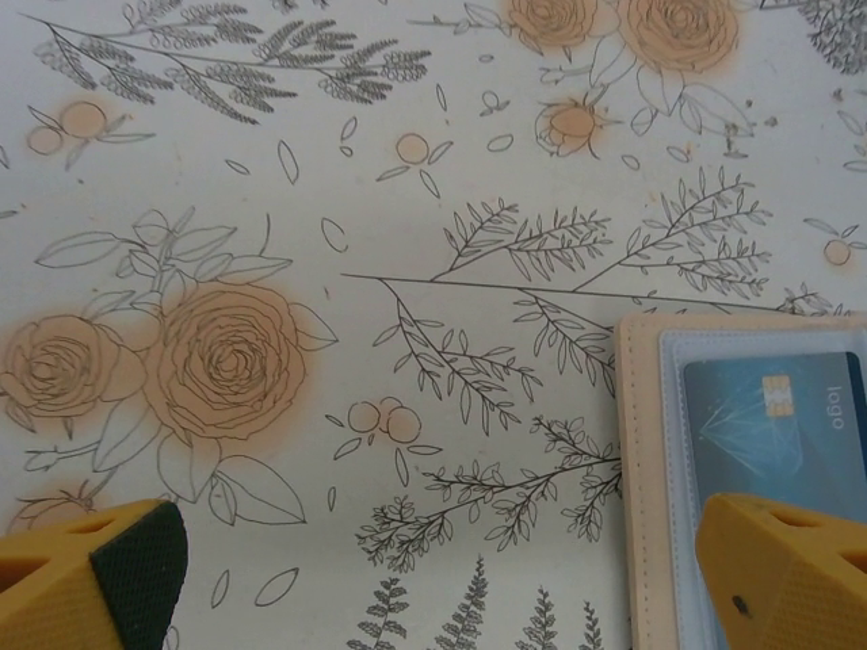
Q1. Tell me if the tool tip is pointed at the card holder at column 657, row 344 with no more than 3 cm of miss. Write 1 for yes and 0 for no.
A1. 0

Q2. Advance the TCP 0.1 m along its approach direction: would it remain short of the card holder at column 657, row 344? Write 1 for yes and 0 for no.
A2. 0

